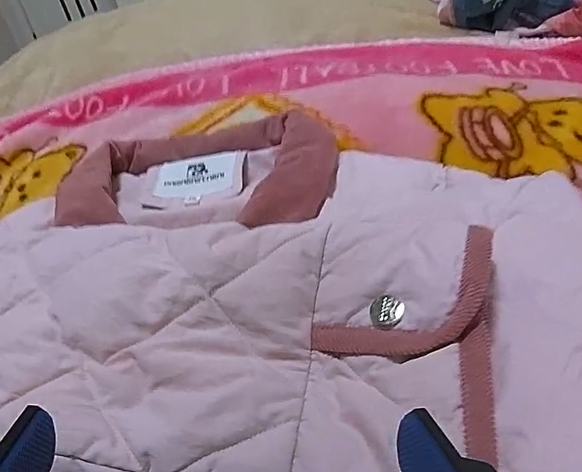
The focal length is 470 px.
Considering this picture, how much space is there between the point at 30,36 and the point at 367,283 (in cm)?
351.1

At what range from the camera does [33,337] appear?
0.204m

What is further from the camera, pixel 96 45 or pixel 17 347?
pixel 96 45

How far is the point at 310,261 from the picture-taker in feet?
0.723

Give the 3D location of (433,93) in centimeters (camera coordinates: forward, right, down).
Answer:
(47.7, 15.7, -15.7)

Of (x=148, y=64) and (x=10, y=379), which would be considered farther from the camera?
(x=148, y=64)

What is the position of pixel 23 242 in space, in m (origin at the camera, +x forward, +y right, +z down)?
(0.282, -0.181, 0.001)

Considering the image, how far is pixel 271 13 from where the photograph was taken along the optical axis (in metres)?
0.898

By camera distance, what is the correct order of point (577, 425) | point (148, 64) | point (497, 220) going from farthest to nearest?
1. point (148, 64)
2. point (497, 220)
3. point (577, 425)

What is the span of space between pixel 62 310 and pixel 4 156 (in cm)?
43.6

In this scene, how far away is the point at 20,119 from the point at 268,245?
610 mm

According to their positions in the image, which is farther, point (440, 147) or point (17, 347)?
point (440, 147)

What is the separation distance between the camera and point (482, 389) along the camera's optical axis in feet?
0.510

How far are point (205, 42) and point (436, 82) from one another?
480 mm

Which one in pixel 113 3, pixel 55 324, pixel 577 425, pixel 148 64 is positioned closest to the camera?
pixel 577 425

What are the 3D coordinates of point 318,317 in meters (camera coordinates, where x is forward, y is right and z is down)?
(0.204, 0.012, 0.036)

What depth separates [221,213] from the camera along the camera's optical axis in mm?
343

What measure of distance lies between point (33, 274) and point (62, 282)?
0.029m

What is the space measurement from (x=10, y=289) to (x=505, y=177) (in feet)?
1.243

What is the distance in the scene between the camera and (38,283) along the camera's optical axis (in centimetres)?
23.8

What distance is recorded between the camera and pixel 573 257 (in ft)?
0.717

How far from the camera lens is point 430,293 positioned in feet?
0.626

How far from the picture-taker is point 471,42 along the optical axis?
1.940ft
